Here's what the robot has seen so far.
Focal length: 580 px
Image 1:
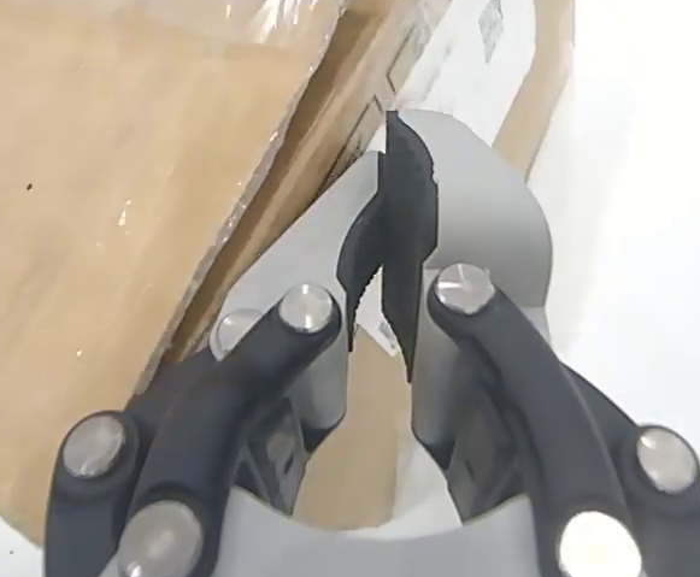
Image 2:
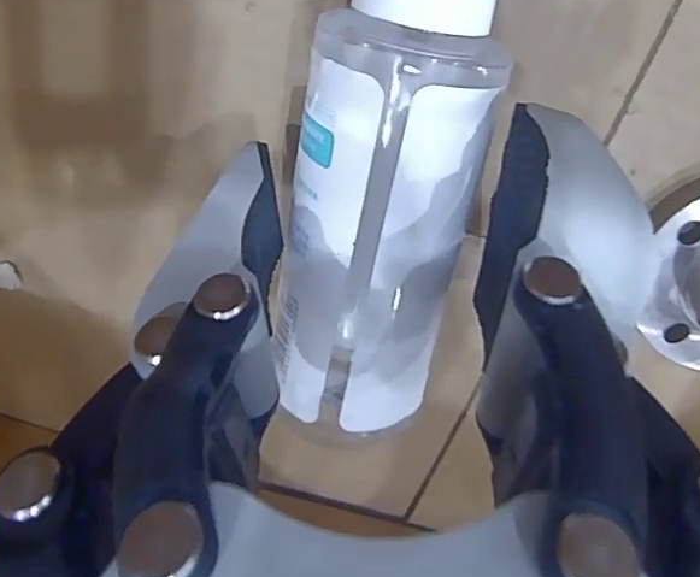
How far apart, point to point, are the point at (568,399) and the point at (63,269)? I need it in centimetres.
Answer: Just about 14.3 cm.
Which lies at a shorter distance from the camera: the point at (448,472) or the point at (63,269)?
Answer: The point at (63,269) is closest.
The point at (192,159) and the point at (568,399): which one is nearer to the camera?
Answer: The nearer one is the point at (568,399).
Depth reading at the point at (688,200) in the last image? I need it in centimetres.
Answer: The point at (688,200) in the last image sits about 12.8 cm away.
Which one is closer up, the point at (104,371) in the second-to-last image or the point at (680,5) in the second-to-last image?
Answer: The point at (104,371) in the second-to-last image is the nearer one.
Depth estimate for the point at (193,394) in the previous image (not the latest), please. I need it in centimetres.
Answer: It's about 8.1 cm away.
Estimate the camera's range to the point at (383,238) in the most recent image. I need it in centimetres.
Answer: Looks like 11.1 cm.
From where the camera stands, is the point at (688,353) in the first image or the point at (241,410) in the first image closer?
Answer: The point at (241,410) in the first image is in front.
